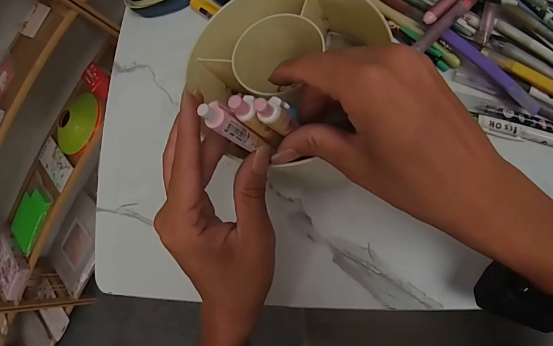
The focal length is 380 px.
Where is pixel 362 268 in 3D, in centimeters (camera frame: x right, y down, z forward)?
(7.0, 7.6, 29.2)

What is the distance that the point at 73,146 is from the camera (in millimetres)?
937

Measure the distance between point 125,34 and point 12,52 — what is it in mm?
537

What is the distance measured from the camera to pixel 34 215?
3.105ft

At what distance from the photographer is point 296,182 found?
328mm

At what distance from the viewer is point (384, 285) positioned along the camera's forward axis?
283mm

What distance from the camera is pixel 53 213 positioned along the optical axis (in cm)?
91.8

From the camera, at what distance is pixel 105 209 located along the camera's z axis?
0.40 meters

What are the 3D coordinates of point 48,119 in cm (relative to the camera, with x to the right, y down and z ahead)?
(-68.6, -18.9, 98.8)

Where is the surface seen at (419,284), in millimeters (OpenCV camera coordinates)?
(114, 85, 274)

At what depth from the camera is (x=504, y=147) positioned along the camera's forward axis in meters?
0.27

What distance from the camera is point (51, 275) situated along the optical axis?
1.28m

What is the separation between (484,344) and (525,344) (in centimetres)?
5.8

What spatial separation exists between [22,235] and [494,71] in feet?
3.98

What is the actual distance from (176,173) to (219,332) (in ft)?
0.37

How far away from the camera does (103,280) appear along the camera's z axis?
0.39 m
